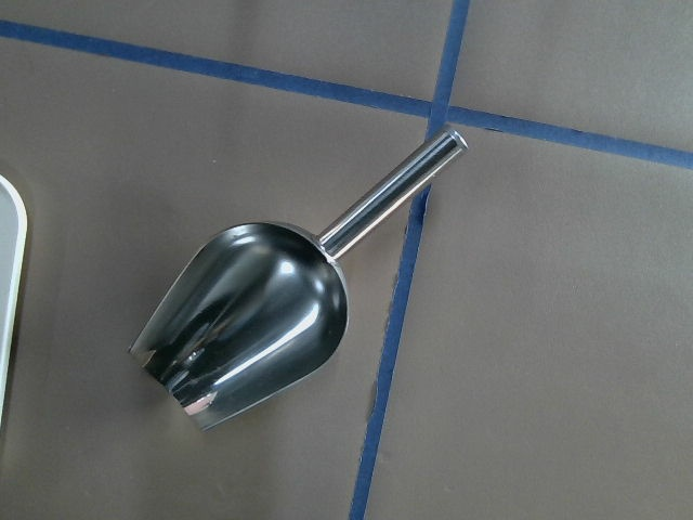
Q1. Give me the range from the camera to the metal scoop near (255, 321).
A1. 29.7 cm.

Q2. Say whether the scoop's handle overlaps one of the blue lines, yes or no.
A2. Yes

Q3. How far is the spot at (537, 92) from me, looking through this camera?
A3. I'd estimate 31.5 cm.

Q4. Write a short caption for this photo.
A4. Shiny scoop on a taped grey surface

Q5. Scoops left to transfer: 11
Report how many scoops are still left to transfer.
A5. 11 scoops

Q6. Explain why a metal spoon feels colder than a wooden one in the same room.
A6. Metal conducts heat away from your hand faster than wood does.

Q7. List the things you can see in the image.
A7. Metal scoop, blue lines, edge of a white object, grey surface

